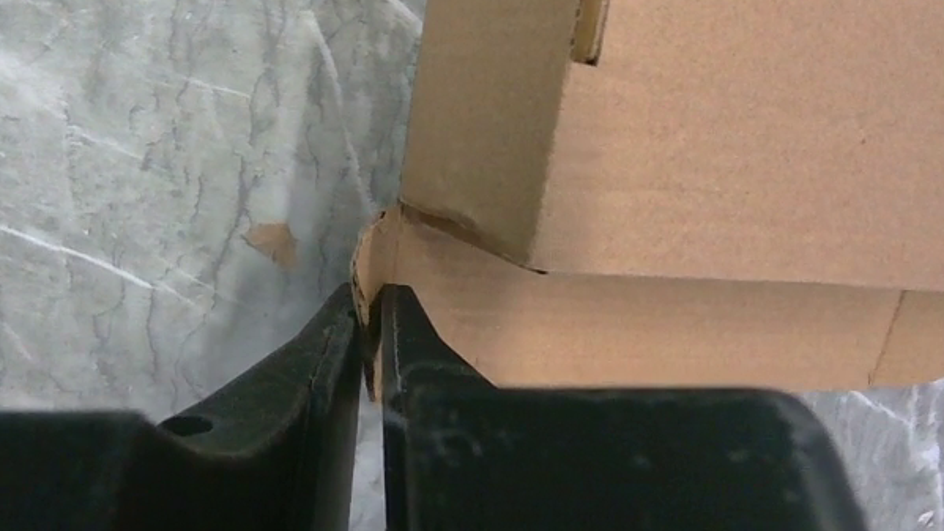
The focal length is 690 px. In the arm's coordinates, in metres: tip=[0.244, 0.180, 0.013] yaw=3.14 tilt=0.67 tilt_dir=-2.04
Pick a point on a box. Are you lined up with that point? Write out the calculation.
Box: at (733, 131)
Going straight down, the gripper lands at: (364, 289)
Gap right in the image ~ 0.046 m
Gap up in the image ~ 0.042 m
Image right, in the arm's axes = (cos(yaw), sin(yaw)) = (cos(3.14), sin(3.14)) = (-1.000, 0.002)
Image up, in the arm's axes = (-sin(yaw), cos(yaw)) = (-0.002, -1.000)
Move = gap right * image right + gap up * image up = 0.046 * (-1.000, 0.002) + 0.042 * (-0.002, -1.000) = (-0.046, -0.042) m
Target = tip + move = (0.244, 0.180) + (-0.046, -0.042) = (0.198, 0.138) m
Distance to move = sqrt((-0.046)**2 + (-0.042)**2) = 0.062 m
Lined up (within 0.02 m)? 0.062 >= 0.02, so no
